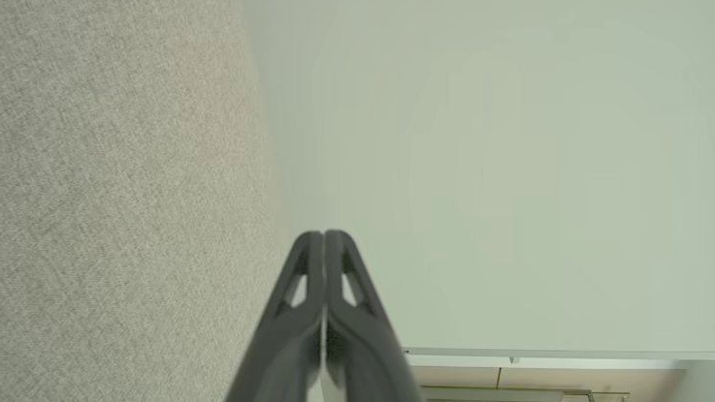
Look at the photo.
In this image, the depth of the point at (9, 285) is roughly 13.7 centimetres.
